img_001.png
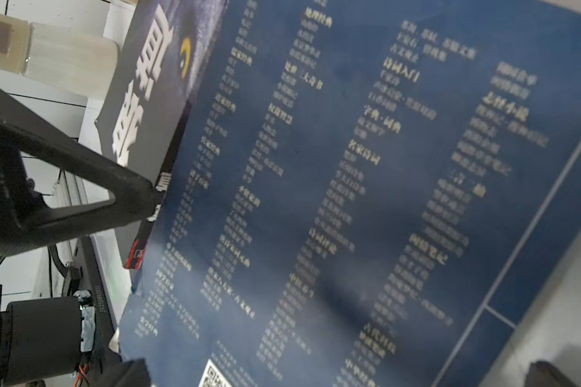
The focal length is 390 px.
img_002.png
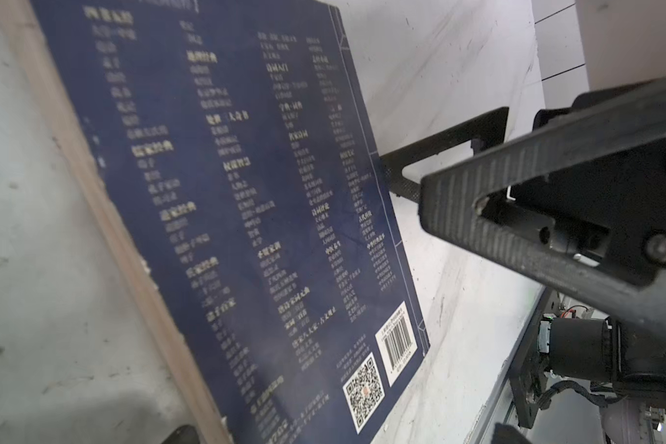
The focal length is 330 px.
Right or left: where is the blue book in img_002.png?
left

